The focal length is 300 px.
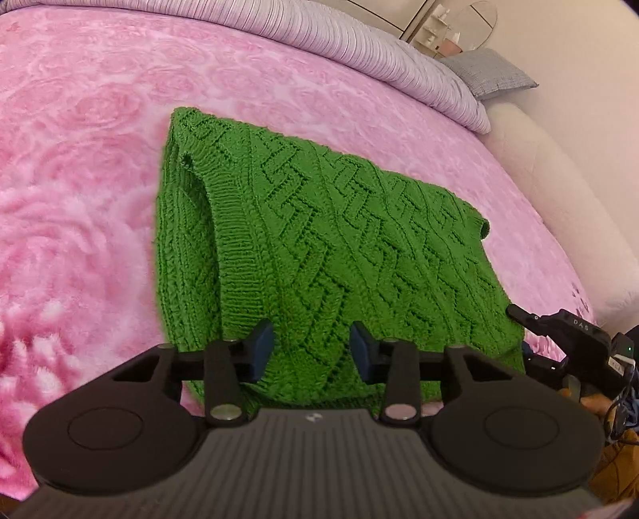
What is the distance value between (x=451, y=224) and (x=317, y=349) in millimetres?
255

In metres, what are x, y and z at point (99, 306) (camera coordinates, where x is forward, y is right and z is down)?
(0.136, -0.125, 0.030)

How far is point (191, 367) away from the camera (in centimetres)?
8.6

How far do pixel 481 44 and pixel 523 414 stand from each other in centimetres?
210.2

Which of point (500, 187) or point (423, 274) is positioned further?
point (500, 187)

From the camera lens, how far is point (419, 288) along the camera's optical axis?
232 millimetres

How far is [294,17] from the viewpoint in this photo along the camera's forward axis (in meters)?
0.66

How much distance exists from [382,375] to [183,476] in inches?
2.83

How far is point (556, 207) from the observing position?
2.719 feet

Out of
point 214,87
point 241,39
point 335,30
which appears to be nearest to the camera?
point 214,87

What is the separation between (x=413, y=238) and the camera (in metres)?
0.27

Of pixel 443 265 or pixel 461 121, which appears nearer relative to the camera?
pixel 443 265

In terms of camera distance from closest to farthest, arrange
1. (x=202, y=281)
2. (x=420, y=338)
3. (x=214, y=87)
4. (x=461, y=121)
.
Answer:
1. (x=202, y=281)
2. (x=420, y=338)
3. (x=214, y=87)
4. (x=461, y=121)

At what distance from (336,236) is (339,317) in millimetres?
70

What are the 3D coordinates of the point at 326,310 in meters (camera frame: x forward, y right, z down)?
(0.179, 0.007, 0.034)

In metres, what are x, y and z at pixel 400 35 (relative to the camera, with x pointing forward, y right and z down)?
(1.917, 0.715, -1.859)

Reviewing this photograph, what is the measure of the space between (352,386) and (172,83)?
0.42 metres

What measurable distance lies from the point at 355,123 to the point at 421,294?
394 millimetres

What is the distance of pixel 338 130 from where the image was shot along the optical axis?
454mm

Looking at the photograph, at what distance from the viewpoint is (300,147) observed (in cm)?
26.7

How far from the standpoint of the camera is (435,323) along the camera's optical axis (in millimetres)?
216

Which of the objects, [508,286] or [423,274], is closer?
[423,274]

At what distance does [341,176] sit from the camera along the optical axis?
27.7 cm
